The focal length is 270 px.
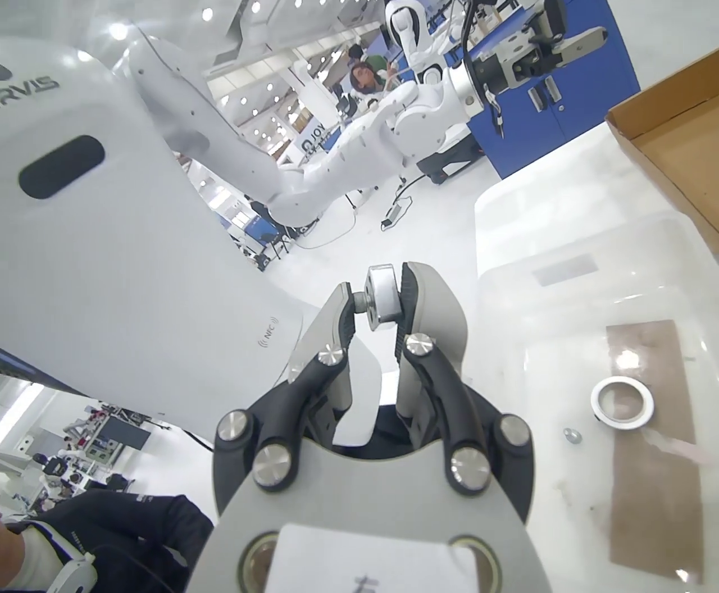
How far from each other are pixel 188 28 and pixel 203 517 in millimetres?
5840

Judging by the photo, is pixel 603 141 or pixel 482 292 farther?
pixel 603 141

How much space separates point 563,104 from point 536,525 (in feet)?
4.88

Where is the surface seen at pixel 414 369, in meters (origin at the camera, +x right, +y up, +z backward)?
(0.015, -0.027, -0.086)

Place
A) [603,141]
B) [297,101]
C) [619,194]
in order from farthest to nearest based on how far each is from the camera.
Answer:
[297,101], [603,141], [619,194]

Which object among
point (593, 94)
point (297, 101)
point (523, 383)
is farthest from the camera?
point (297, 101)

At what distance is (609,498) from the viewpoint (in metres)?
0.21

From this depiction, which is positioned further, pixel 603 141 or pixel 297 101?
pixel 297 101

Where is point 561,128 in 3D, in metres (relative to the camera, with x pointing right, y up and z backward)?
(0.860, 0.702, -1.185)

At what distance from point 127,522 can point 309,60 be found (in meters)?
6.92

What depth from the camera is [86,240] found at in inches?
7.48

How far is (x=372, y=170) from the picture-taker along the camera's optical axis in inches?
19.00

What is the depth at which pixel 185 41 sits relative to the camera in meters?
3.75

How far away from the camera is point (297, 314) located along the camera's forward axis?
1.248 feet

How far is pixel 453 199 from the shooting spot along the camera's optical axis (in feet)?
7.59

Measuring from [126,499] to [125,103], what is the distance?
38.59 inches

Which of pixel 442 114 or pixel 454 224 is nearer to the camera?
pixel 442 114

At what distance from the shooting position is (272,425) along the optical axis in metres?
0.07

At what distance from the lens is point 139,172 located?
226 mm

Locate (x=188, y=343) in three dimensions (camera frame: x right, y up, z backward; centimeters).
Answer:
(-18.4, -6.0, -26.2)

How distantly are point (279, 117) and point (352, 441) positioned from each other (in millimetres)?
6232

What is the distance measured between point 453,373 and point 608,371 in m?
0.30

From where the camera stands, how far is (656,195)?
0.34 m
